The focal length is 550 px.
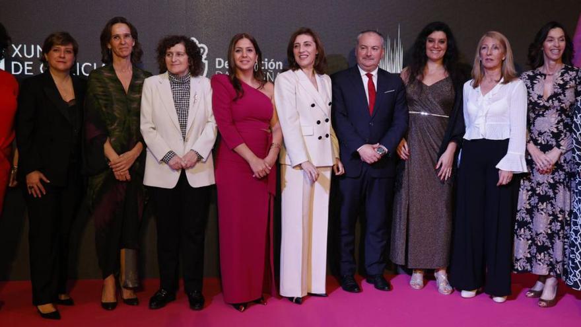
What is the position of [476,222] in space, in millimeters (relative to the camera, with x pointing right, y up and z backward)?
(1281, -405, -3811)

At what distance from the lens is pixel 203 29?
13.8ft

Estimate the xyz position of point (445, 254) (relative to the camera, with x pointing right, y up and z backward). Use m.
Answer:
(1.12, -0.66, -4.01)

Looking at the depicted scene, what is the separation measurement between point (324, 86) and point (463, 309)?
1.74 meters

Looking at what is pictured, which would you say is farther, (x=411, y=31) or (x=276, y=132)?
(x=411, y=31)

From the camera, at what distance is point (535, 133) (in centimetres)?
377

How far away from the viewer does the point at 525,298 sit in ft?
12.8

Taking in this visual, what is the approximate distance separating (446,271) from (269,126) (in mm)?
1717

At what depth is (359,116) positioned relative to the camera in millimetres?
3881

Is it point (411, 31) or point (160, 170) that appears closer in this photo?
point (160, 170)

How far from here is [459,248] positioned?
3873mm

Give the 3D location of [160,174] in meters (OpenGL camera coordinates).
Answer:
(-0.82, -0.07, -3.51)

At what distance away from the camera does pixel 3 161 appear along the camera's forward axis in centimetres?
341

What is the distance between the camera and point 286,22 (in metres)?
4.30

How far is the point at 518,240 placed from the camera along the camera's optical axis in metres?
3.79

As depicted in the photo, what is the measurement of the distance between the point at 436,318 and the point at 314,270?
86cm

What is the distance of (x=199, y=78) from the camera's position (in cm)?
361

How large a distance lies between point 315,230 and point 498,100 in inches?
59.5

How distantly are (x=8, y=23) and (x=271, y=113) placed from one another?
2.05 meters

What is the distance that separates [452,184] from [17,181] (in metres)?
3.01

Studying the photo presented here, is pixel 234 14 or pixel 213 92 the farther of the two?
pixel 234 14
